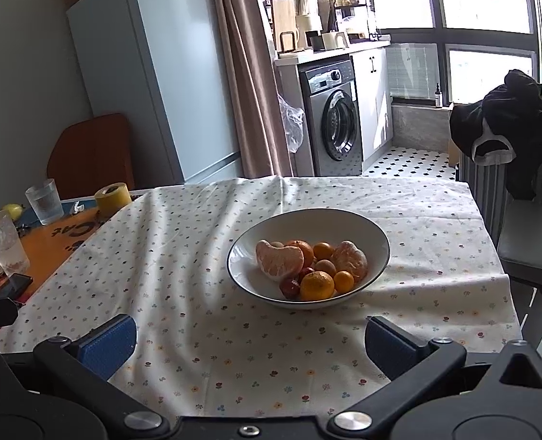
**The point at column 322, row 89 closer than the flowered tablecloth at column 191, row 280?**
nope

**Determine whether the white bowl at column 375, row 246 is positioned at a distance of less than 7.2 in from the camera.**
nope

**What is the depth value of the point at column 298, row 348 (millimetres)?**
359

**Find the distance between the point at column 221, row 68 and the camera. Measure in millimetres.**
1353

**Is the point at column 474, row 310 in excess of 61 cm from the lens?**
nope

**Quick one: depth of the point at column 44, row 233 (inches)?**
29.4

